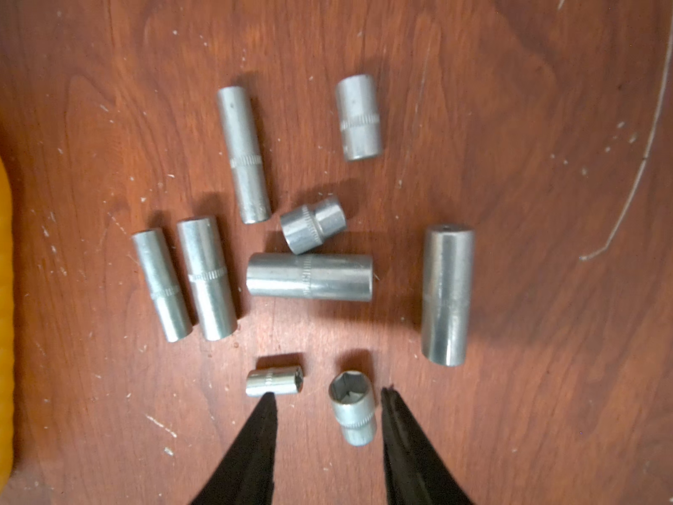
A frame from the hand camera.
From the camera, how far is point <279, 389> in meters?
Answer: 0.122
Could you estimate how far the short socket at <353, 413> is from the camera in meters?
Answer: 0.111
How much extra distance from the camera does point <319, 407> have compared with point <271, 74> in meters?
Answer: 0.030
